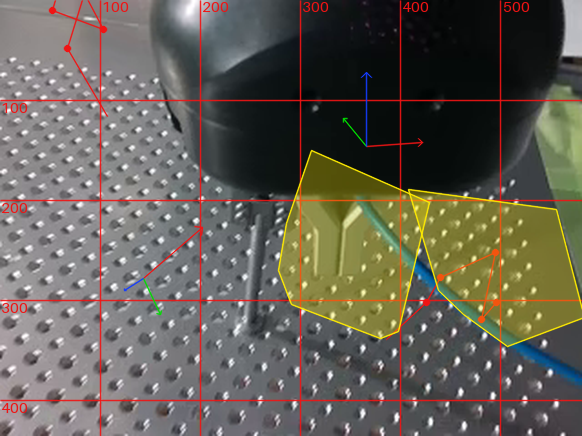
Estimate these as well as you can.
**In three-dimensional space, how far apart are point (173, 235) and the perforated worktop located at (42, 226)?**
~86mm

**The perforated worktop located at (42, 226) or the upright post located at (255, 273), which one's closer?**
the upright post

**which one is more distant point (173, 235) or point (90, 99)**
point (90, 99)

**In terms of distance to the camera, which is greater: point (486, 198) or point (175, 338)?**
point (486, 198)

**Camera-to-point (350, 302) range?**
~362mm

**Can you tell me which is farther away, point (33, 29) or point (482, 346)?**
point (33, 29)

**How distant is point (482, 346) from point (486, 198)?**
~129mm

